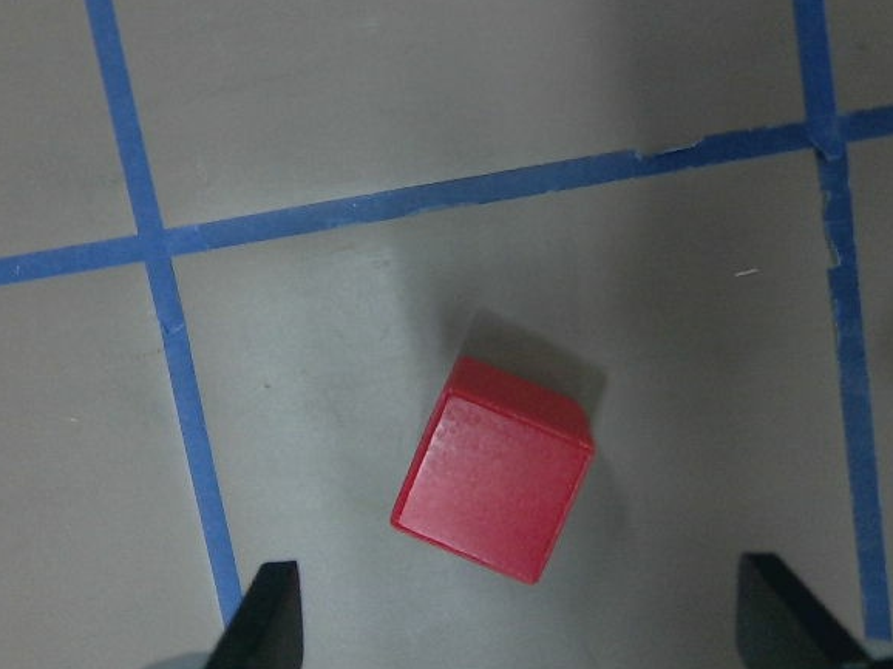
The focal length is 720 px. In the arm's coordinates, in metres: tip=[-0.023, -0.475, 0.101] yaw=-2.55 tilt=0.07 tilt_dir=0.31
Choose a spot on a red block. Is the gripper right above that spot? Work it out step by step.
Red block: at (507, 448)
Spot straight below the gripper: (514, 494)
Error right in the image ≈ -0.001 m
Error up in the image ≈ 0.014 m
Image right, in the arm's axes = (cos(yaw), sin(yaw)) = (cos(-2.55), sin(-2.55)) = (-0.830, -0.558)
Image up, in the arm's axes = (-sin(yaw), cos(yaw)) = (0.558, -0.830)
Move = error right × image right + error up × image up = -0.001 × (-0.830, -0.558) + 0.014 × (0.558, -0.830) = (0.009, -0.011) m
Target = tip + move = (-0.023, -0.475) + (0.009, -0.011) = (-0.014, -0.486) m
Length of the move = √(0.009² + (-0.011)²) = 0.014 m
Lined up (within 0.02 m)? 0.014 < 0.02, so yes
